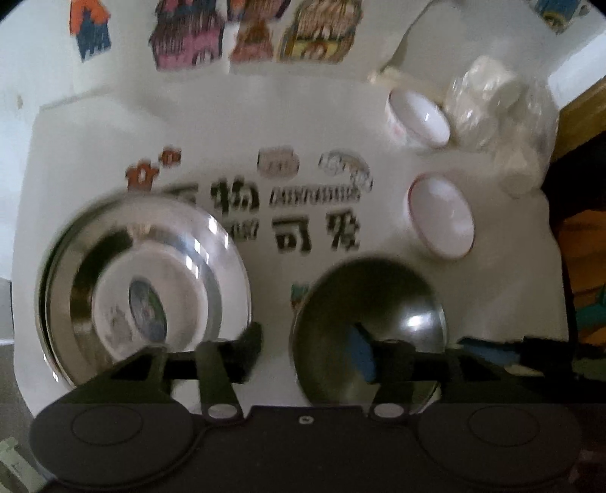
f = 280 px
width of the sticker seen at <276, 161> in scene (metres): 0.041
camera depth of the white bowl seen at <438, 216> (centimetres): 29.0
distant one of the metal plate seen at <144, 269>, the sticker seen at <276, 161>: sticker
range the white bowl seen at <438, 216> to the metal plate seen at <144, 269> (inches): 11.6
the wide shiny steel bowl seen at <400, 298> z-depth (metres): 0.187
